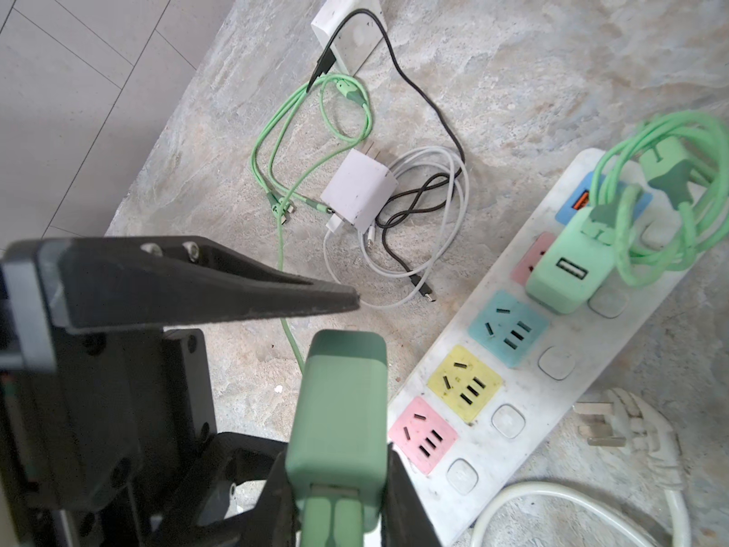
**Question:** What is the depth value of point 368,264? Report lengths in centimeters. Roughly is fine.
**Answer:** It's about 28 cm away.

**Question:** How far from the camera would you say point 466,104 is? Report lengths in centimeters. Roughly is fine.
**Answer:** Its depth is about 28 cm.

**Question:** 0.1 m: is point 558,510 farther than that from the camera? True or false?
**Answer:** True

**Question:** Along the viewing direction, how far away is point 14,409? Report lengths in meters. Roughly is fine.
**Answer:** Looks like 0.07 m.

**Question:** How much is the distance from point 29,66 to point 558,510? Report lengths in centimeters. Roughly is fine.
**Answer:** About 70 cm.

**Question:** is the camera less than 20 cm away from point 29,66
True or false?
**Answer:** False

